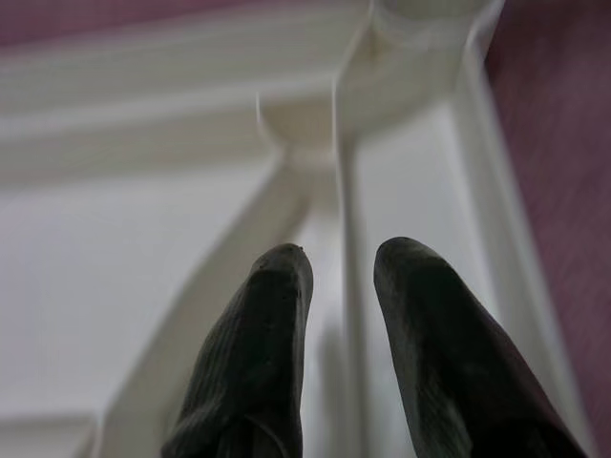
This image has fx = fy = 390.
How far back from the point at (203, 357) is the point at (538, 183) along the optical axis (inches)?
Answer:
From the camera, the point at (538, 183) is more distant than the point at (203, 357) by 4.6 inches.
Please give distance of the point at (547, 135) from the point at (381, 287). (Unit: inches)
Answer:
Straight-line distance, the point at (547, 135) to the point at (381, 287): 6.0 inches.
Let me know the depth of the point at (254, 281). (Unit: inches)
Answer:
The camera's distance to the point at (254, 281) comes out to 2.9 inches.
Estimate how far from the lens the point at (579, 256) is. (Unit: inches)
Answer:
From the lens, the point at (579, 256) is about 6.4 inches away.
is the point at (547, 135) closer than 10 inches to the camera
Answer:
yes
Can you tell how far the point at (381, 287) is from the camera (inches)?
Answer:
Relative to the camera, the point at (381, 287) sits at a depth of 3.7 inches.
Compute the depth of the point at (401, 286) in camera coordinates. (Unit: inches)
Answer:
Seen from the camera, the point at (401, 286) lies at a depth of 3.2 inches.
